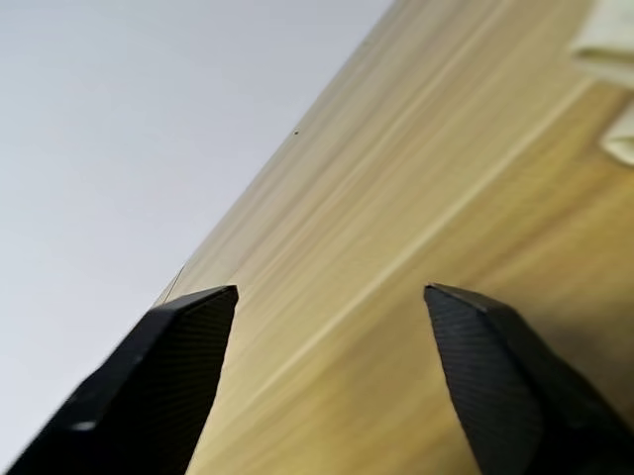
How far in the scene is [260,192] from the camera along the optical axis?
46.4 centimetres

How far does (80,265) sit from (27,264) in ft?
0.270

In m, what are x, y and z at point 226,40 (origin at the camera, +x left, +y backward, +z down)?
(0.133, -0.423, -0.303)

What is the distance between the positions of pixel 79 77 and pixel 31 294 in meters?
0.403

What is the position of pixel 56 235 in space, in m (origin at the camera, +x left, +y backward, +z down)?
(0.451, -0.512, -0.034)

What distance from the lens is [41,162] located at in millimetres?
455

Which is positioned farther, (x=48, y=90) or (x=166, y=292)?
(x=166, y=292)

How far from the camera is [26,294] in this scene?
0.550 metres

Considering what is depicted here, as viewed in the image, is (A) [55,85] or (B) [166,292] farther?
(B) [166,292]

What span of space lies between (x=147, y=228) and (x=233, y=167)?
0.192 meters

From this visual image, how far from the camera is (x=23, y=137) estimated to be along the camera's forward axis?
0.434 metres

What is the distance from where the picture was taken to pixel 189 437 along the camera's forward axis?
7.0 centimetres

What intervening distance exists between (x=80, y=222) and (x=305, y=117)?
41.9 cm

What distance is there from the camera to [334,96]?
42.4cm

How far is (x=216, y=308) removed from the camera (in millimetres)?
85

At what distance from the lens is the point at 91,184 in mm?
485

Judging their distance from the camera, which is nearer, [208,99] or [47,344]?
[208,99]
